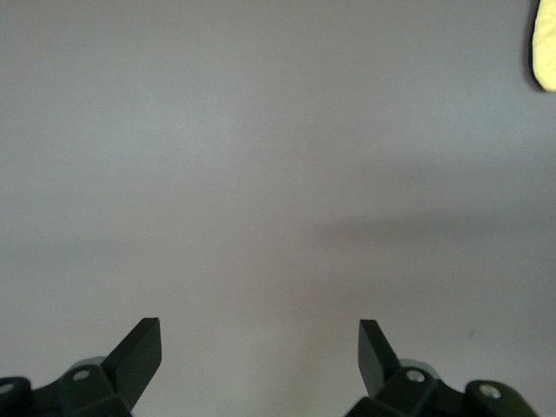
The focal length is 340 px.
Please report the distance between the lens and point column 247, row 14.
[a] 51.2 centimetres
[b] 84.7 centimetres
[a] 51.2 centimetres
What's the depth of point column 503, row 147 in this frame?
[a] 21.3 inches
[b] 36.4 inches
[a] 21.3 inches
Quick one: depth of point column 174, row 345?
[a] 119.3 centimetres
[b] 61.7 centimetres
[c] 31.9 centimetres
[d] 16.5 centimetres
[b] 61.7 centimetres
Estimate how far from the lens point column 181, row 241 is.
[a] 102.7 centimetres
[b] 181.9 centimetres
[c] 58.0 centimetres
[c] 58.0 centimetres
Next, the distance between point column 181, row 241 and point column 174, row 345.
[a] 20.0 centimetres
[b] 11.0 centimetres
[a] 20.0 centimetres
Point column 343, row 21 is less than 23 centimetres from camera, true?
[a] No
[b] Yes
[a] No
